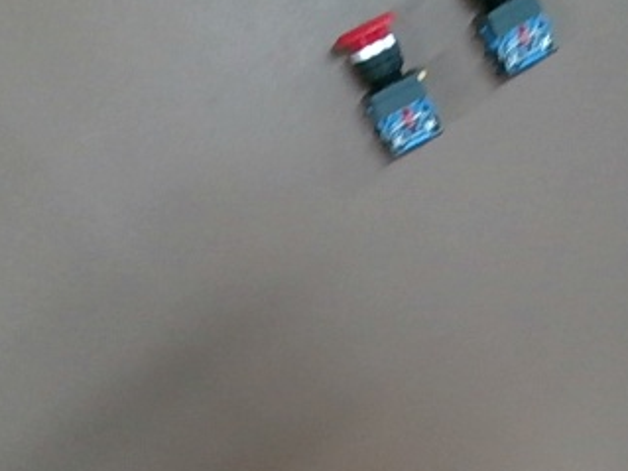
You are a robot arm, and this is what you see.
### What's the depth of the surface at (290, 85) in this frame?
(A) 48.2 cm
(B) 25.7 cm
A

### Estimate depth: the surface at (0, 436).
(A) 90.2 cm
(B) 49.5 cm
B

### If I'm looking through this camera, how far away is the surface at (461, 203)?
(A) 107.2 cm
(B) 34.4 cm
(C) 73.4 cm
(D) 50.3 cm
D

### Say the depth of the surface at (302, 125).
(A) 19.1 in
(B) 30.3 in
A

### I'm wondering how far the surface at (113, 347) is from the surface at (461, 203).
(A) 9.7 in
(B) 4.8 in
A

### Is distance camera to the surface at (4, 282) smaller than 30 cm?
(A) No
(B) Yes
A

